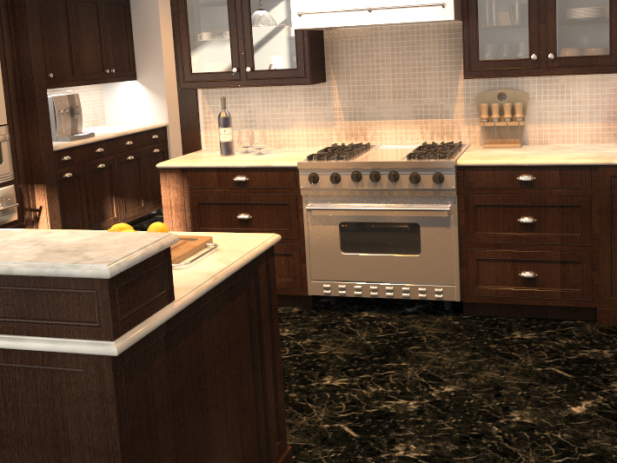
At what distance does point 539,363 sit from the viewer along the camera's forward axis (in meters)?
3.72

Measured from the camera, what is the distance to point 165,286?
205cm

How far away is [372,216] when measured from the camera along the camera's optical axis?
14.4 feet

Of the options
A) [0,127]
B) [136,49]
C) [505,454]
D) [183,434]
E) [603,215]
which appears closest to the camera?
[183,434]

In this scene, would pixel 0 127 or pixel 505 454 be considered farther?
pixel 0 127

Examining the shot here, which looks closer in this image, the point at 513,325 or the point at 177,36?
the point at 513,325

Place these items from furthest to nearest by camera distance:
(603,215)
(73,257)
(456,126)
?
(456,126) → (603,215) → (73,257)

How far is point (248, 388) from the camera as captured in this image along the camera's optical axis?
264cm

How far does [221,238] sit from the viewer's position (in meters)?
2.75

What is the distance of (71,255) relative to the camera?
1.89m

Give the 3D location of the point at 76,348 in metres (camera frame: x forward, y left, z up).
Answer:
(1.85, 0.54, -0.27)

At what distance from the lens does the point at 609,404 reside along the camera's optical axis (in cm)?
327

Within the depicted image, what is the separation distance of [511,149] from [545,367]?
1362mm

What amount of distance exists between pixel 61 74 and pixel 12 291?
5019 mm

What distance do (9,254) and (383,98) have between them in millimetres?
3267

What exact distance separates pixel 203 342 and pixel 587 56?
2.88m

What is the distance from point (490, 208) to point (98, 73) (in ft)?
13.9

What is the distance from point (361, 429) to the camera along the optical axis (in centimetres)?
324

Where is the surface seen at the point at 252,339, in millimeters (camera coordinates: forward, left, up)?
(2651, 187, -359)

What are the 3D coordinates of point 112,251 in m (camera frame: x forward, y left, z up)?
(1.90, 0.47, -0.05)

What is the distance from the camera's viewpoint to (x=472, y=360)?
381cm

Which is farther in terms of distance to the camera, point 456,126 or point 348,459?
point 456,126

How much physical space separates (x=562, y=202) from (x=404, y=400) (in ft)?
4.67
